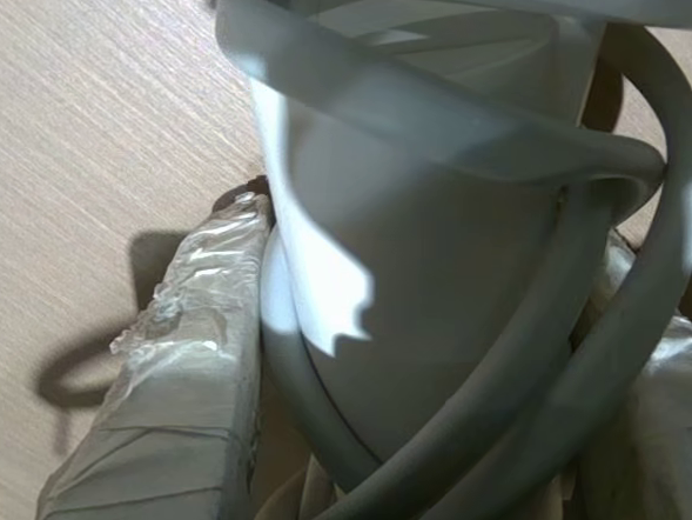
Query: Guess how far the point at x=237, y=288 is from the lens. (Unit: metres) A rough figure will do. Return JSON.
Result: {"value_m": 0.11}
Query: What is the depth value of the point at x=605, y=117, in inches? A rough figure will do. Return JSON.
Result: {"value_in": 5}
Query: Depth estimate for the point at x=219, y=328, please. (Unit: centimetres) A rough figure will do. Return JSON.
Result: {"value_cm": 10}
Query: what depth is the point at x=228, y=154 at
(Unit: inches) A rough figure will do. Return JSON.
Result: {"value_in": 5}
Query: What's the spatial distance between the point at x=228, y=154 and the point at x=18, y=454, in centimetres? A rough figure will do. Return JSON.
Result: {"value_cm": 9}
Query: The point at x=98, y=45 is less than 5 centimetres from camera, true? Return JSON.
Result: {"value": false}
